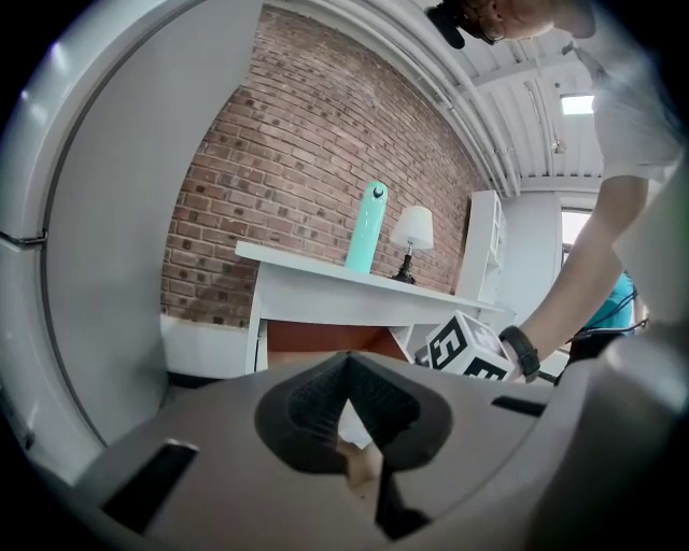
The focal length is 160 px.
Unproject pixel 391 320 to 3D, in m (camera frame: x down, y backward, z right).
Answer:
(0.086, -0.298, 0.088)

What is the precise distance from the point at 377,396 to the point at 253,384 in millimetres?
64

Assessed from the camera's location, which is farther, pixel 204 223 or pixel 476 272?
pixel 476 272

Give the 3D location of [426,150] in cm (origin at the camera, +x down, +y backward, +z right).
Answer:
(-100.8, -103.4, 65.4)

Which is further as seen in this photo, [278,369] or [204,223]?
[204,223]

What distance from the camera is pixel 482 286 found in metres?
1.758

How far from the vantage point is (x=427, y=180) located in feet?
3.549

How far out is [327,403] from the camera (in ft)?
0.269

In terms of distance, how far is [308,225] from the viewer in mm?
718

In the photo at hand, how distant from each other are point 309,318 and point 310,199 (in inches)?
25.21

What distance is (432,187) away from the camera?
44.07 inches

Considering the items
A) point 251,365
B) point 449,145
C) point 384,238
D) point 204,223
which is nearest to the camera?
point 251,365

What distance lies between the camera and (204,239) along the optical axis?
51.1 centimetres

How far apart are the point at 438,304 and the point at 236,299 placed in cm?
73.3

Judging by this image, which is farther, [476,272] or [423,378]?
[476,272]

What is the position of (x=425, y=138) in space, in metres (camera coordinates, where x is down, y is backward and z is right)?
(-1.123, -1.013, 0.656)

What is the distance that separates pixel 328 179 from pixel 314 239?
308 mm

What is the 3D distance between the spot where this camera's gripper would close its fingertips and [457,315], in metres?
0.126

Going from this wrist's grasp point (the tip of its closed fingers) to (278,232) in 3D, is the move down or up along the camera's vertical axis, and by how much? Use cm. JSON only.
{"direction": "up", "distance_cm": 23.5}

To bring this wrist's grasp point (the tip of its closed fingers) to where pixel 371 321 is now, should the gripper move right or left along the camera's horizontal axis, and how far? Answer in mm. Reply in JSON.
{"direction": "right", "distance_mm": 38}

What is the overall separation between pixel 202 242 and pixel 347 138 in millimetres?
858

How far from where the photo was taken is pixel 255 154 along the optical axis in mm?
540

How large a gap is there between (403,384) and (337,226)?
30.95 inches

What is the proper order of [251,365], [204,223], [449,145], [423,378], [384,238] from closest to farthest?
[423,378] < [251,365] < [204,223] < [384,238] < [449,145]

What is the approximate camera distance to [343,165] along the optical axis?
74.3 centimetres

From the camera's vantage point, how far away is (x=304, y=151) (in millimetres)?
635

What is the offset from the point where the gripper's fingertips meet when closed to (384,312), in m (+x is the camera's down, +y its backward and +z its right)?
(0.014, -0.172, 0.063)
